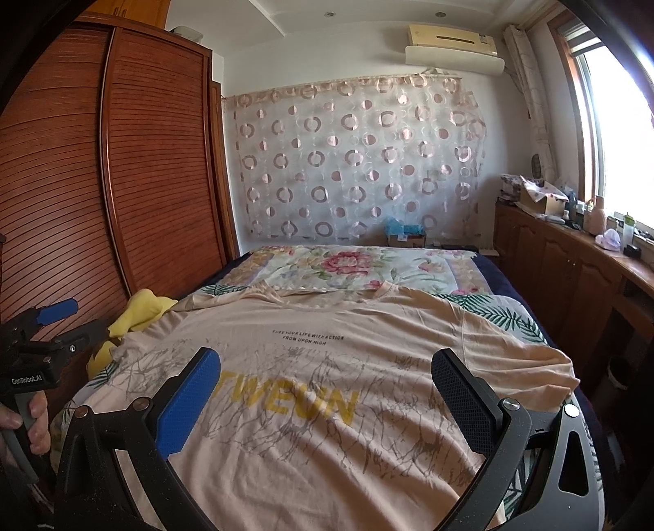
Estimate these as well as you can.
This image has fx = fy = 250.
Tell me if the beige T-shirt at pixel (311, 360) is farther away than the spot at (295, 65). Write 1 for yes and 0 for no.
0
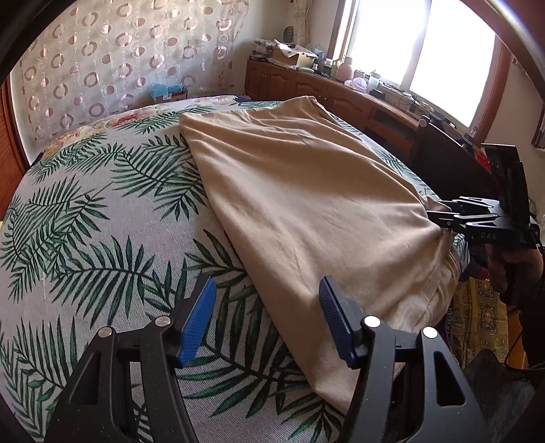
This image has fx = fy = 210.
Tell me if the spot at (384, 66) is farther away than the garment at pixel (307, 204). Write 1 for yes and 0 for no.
1
